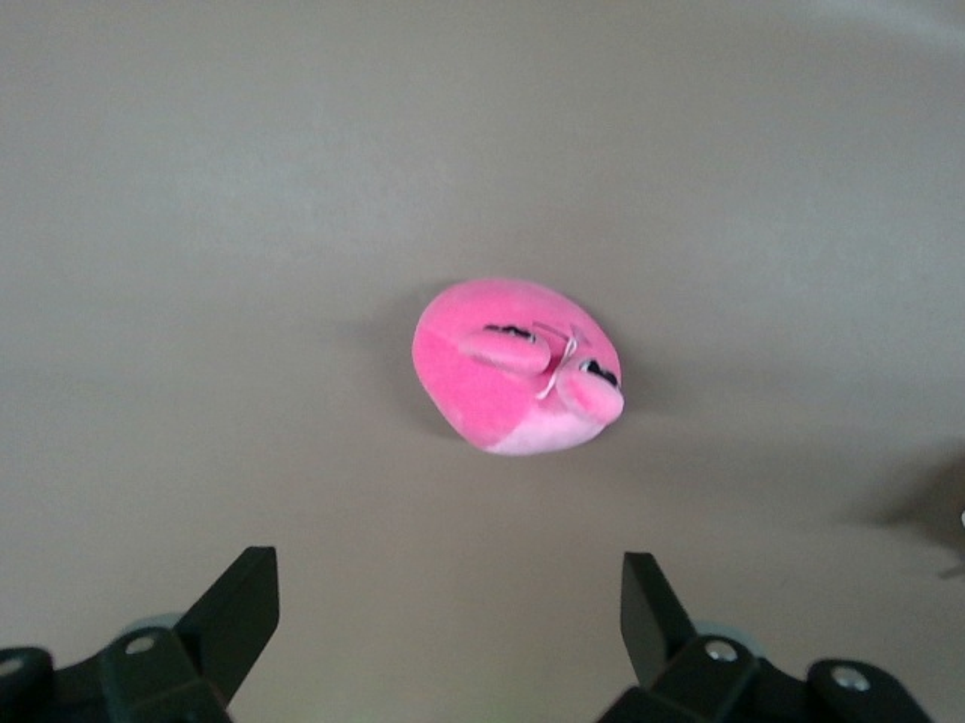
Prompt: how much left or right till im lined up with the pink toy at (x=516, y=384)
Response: 3.2cm to the right

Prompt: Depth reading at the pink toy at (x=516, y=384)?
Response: 43.6cm

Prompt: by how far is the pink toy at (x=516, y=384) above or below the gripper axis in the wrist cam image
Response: 2.6cm up

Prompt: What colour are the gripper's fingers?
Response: Black.

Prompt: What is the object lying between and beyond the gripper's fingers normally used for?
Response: It is a soft plush toy, normally used for play or cuddling.

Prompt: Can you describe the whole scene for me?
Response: A rounded pink plush toy with small flaps and dark stitched details lies on a plain greyish-beige surface. Two black gripper fingers reach in from the bottom corners, and a dark shadow shows at the right edge.

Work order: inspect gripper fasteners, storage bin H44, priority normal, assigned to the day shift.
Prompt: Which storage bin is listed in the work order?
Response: The work order lists storage bin H44.

